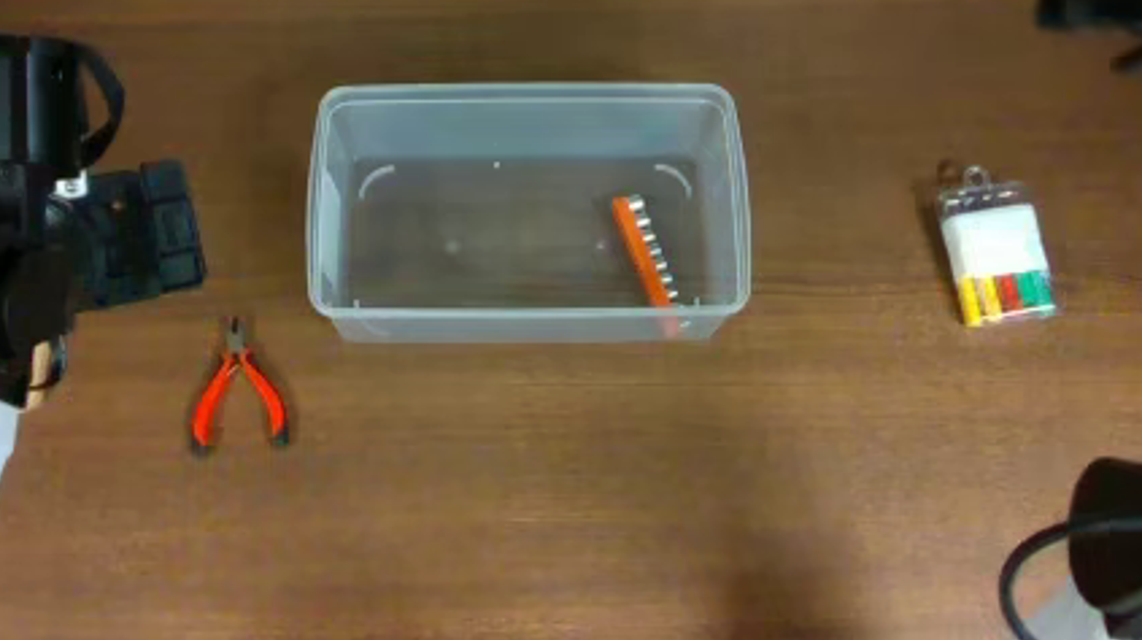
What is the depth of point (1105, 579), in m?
0.50
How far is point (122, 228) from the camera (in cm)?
60.6
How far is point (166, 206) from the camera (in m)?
0.63
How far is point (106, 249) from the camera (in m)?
0.61
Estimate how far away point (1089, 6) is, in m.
0.63
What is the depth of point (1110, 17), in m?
0.62
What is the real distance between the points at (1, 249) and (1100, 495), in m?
0.45
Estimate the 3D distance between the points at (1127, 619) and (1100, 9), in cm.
30.2
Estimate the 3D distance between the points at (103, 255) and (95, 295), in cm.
2.2
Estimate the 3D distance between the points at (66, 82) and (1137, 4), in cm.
51.0
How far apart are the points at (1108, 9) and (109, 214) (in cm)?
51.1
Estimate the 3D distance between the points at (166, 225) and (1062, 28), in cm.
48.2
